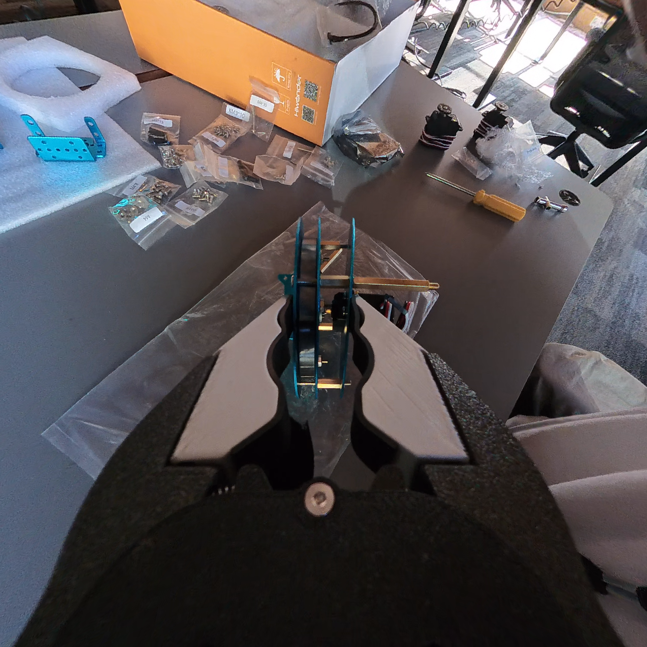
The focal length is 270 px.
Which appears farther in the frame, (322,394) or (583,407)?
(583,407)

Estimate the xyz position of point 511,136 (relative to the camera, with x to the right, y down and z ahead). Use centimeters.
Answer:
(27.5, -27.2, 39.6)

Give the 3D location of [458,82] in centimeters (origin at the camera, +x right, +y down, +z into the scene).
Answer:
(113.4, -202.4, 227.6)

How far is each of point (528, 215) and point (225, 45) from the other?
44.4cm

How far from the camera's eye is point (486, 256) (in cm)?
33.6

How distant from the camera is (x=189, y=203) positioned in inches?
11.16

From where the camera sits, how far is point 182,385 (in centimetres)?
8.1

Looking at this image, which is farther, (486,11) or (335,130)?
(486,11)

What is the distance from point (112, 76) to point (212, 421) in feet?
1.48

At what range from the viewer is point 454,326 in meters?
0.28

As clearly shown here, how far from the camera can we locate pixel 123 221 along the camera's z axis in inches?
10.20

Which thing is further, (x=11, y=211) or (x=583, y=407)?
(x=583, y=407)

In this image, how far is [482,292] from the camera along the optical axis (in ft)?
1.01

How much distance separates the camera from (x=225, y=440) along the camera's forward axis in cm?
6.6

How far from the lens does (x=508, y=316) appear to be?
0.30 metres

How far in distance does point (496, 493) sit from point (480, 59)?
12.622 feet

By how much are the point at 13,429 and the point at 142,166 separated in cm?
25.9
